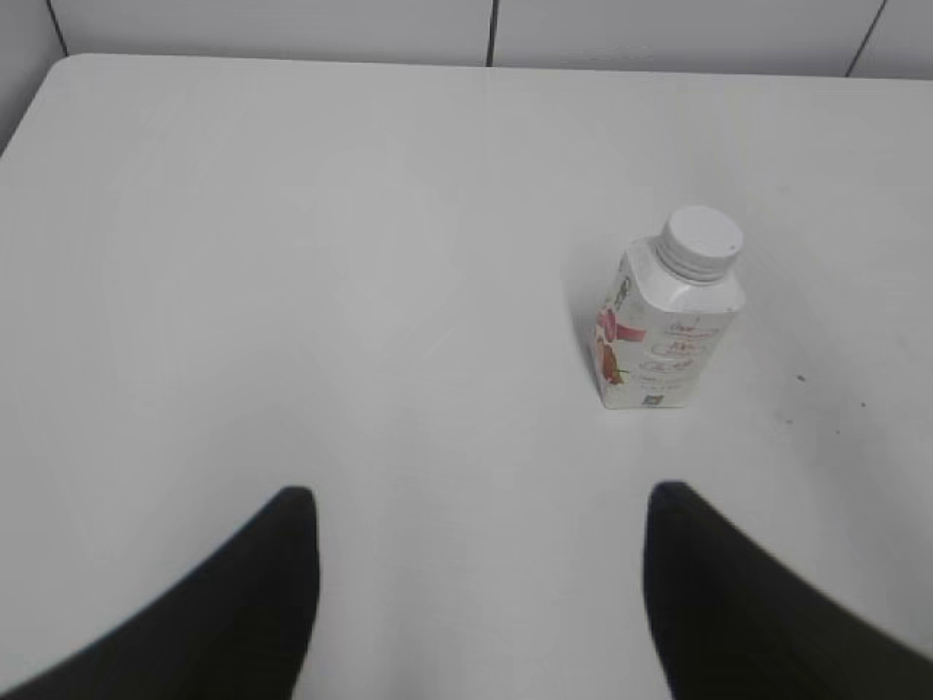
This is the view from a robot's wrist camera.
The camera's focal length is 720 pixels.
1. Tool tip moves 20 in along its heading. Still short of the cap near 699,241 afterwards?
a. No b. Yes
a.
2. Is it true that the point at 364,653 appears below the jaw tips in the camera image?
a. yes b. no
a.
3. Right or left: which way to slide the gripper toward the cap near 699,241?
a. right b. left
a.
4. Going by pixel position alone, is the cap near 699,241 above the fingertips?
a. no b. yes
b.
